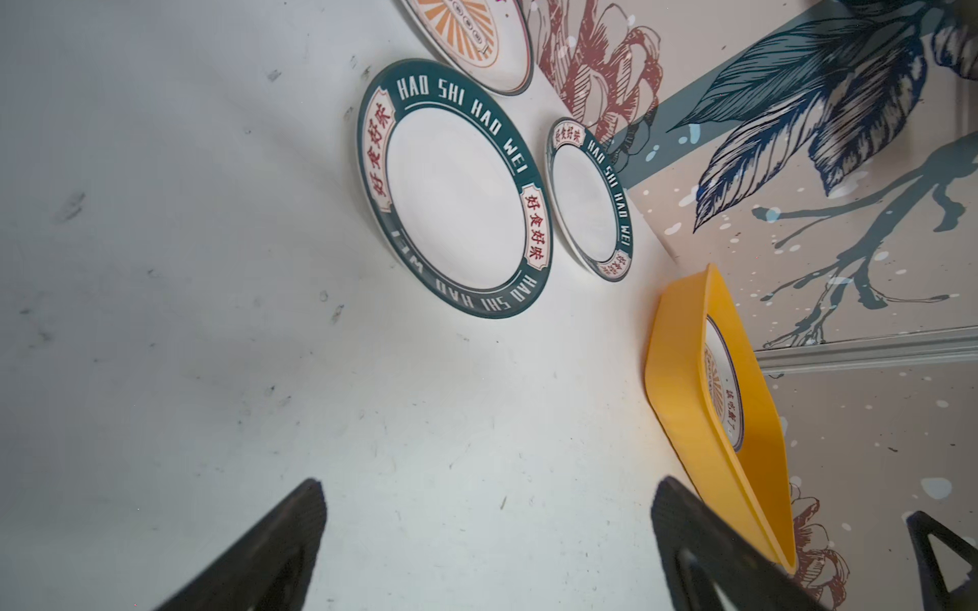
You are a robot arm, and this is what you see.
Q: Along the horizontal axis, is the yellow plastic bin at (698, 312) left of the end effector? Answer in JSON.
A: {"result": false}
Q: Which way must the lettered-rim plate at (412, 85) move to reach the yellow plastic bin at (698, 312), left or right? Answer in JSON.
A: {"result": "right"}
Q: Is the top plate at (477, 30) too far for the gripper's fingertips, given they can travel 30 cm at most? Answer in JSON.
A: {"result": true}
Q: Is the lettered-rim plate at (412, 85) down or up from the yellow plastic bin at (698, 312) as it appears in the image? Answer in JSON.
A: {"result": "up"}
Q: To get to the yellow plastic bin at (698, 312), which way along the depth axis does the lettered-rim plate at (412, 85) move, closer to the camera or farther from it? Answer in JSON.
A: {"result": "farther"}
